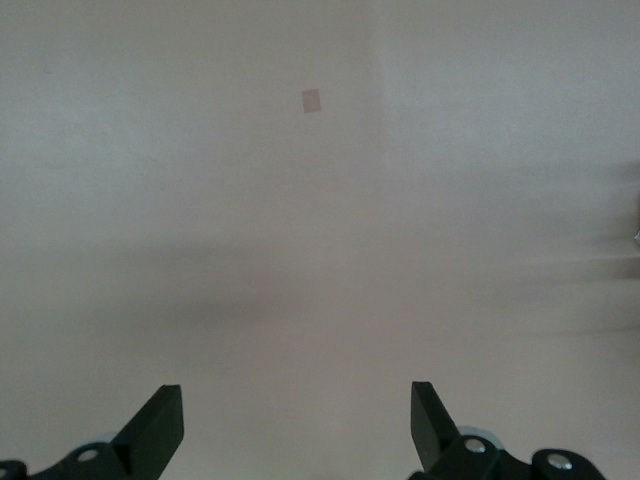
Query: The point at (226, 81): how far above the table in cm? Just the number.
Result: 0.0
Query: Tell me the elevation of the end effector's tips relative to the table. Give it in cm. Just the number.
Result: 41.6
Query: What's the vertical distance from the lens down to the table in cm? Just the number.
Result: 56.7
